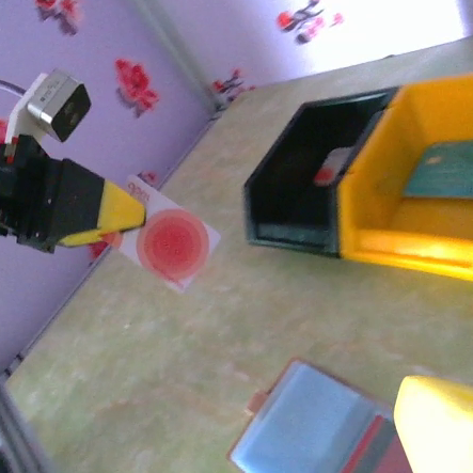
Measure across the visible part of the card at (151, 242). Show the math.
Actual span ≈ 5.3 cm
Edge pixels: (137, 264), (177, 205)
Span in pixels = √((177 - 137)² + (264 - 205)²) = 71 px
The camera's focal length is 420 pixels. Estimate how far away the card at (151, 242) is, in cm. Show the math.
Distance from the camera = focal length × actual span / span in pixels = 420 × 5.3 / 71 = 31.4 cm
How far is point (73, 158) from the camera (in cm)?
78.8
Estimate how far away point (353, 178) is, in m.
0.362
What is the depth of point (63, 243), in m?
0.303
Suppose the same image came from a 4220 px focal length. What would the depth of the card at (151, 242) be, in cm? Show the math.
Distance from the camera = focal length × actual span / span in pixels = 4220 × 5.3 / 71 = 315.0 cm
